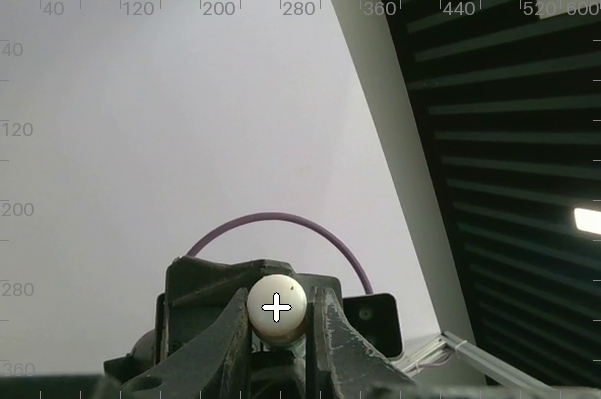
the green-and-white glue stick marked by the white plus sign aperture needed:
16 mm
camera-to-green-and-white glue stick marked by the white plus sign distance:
120 mm
